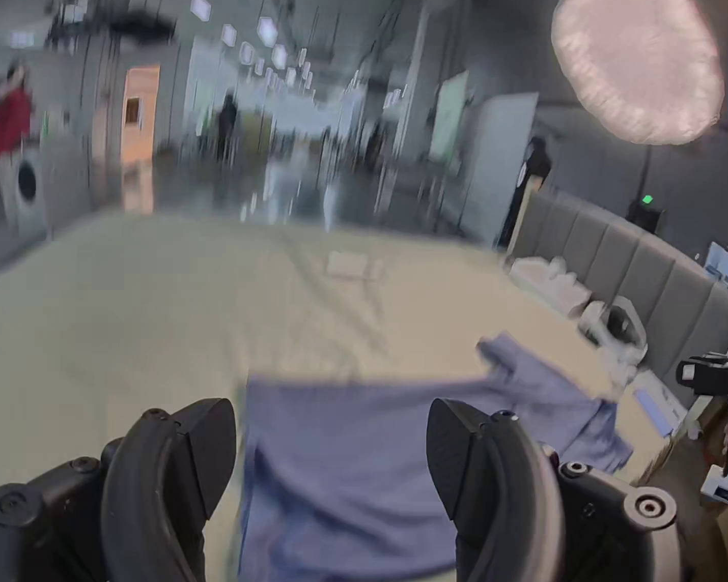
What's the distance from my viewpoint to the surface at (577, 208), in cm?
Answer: Depth: 96.0 cm.
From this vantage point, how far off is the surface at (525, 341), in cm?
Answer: 65.6 cm from the camera.
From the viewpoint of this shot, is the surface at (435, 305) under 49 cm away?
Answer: no
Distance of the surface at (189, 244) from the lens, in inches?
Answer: Close to 29.2 in.
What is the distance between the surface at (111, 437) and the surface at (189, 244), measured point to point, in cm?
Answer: Straight line: 63.6 cm.
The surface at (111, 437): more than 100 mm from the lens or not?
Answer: yes
